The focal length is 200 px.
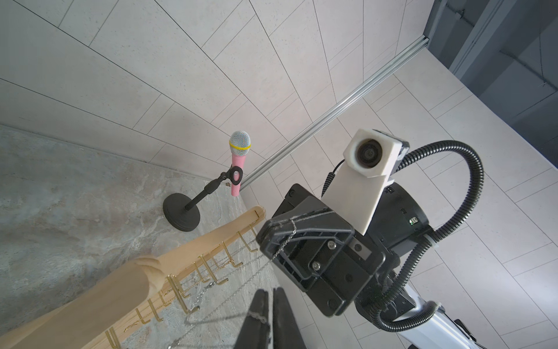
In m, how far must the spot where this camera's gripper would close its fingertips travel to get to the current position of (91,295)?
0.132

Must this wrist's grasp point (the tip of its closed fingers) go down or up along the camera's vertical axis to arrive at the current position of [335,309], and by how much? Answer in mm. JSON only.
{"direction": "down", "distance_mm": 58}

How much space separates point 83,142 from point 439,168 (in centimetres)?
100.9

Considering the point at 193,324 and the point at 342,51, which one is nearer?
the point at 193,324

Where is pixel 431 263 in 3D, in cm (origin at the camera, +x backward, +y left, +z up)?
(-63.1, -52.1, -24.5)

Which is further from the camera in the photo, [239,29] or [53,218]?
[239,29]

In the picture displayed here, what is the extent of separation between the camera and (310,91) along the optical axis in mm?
668

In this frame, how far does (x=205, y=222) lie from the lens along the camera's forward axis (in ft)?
2.008

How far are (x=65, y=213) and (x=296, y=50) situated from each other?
59.2 centimetres

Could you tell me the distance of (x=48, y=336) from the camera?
154mm

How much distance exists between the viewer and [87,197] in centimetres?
37.7

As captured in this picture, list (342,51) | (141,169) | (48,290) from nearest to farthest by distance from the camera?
(48,290) → (141,169) → (342,51)

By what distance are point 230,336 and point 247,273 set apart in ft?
0.615

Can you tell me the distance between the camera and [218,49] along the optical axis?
0.422 m

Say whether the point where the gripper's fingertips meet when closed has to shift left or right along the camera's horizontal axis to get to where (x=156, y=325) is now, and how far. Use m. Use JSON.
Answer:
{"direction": "left", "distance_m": 0.210}

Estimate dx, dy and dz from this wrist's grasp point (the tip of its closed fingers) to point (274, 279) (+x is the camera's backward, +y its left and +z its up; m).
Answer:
(-0.664, -0.014, -0.302)

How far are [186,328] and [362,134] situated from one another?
0.465 meters

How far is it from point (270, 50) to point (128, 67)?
0.306 metres

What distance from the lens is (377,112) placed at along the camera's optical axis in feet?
2.459

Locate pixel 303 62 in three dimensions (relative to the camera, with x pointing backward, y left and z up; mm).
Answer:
(-556, -92, 322)

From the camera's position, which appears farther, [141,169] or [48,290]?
[141,169]

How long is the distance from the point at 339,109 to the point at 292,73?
0.316 meters

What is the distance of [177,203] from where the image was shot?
1.778ft

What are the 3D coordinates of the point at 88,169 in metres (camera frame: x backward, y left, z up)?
(-0.404, 0.379, 0.026)

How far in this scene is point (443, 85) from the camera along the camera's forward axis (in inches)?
26.43

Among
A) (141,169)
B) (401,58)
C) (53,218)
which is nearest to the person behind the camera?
(53,218)

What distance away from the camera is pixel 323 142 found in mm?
828
